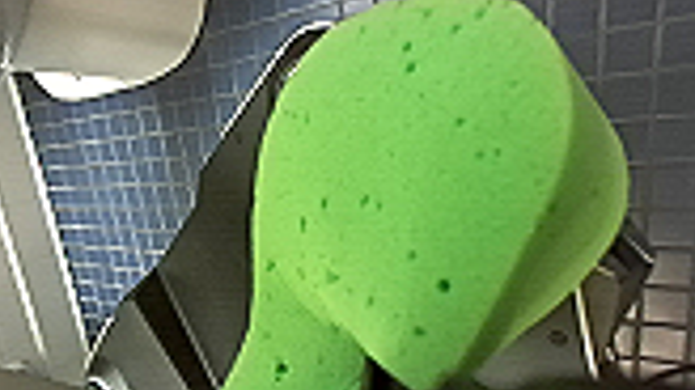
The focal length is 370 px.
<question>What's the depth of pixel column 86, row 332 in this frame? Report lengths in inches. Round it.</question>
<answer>41 in</answer>
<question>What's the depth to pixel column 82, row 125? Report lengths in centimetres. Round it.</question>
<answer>83 cm</answer>
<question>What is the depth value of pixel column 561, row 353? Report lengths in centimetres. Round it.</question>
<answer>24 cm</answer>
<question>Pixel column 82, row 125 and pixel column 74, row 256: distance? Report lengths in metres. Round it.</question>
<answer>0.38 m</answer>
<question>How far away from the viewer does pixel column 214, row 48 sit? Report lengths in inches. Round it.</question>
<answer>25 in</answer>
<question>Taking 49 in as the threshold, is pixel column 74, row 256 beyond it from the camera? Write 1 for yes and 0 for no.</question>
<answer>0</answer>
